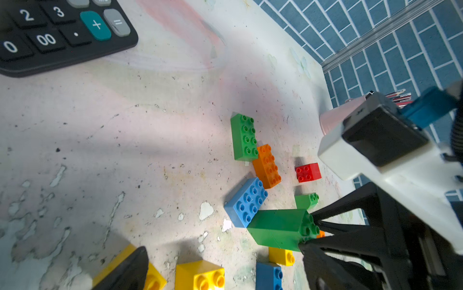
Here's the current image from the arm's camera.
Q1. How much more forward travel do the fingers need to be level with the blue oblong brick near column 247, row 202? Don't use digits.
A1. four inches

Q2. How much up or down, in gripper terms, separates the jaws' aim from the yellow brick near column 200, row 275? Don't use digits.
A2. down two inches

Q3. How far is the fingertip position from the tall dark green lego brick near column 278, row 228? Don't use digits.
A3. four inches

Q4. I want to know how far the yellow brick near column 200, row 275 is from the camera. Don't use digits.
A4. five inches

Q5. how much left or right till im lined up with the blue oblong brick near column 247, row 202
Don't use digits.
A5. right one inch

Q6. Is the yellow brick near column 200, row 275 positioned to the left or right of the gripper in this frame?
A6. left

